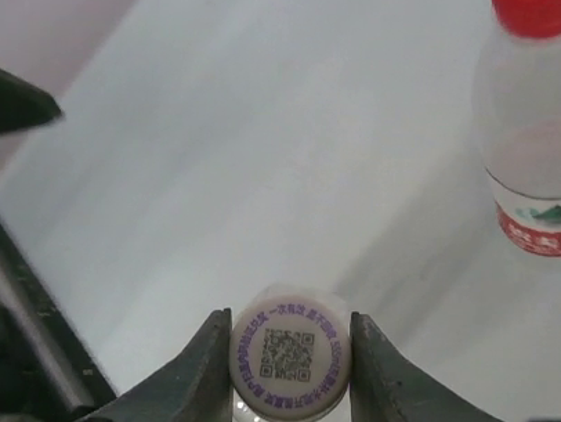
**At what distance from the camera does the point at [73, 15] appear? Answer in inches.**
26.3

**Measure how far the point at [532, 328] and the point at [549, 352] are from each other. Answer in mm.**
17

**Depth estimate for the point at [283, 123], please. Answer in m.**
0.480

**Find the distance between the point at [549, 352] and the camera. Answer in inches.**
12.4

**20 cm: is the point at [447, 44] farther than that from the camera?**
Yes.

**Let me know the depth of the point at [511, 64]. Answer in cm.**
18.0

